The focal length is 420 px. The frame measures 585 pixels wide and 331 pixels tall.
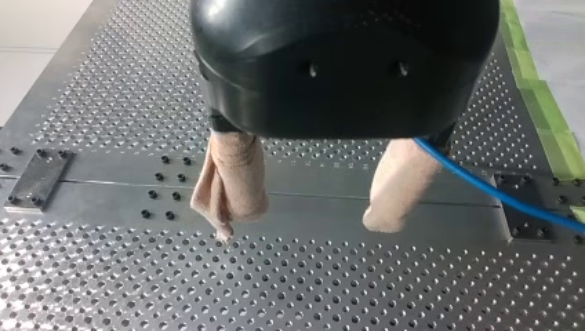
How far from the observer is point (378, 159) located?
0.586m

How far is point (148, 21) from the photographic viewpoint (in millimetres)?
799

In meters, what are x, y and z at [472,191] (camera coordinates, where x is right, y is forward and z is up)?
(0.230, 0.551, -0.016)

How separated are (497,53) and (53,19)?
1.701 m

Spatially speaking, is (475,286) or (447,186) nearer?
(475,286)

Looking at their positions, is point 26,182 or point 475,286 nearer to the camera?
point 475,286

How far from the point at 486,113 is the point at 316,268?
1.220 ft

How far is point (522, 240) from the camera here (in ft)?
1.655

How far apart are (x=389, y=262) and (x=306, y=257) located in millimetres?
96

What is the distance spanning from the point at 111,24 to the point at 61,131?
0.938ft

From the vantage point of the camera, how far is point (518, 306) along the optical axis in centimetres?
45.5

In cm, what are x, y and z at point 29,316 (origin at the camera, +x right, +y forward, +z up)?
(-28.2, 44.3, -14.6)

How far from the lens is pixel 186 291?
0.461 m

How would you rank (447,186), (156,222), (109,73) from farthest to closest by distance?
(109,73)
(447,186)
(156,222)

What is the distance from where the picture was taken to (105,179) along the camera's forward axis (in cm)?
55.8

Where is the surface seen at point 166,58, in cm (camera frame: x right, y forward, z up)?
(-22.7, 72.8, 20.8)

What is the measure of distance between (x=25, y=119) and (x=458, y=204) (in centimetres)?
63.1

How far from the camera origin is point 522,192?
1.788ft

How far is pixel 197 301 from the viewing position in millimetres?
455

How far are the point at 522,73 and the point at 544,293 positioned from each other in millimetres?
401

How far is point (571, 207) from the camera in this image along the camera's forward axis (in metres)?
0.534

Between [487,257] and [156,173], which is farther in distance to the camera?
[156,173]

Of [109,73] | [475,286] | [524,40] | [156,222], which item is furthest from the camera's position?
[524,40]
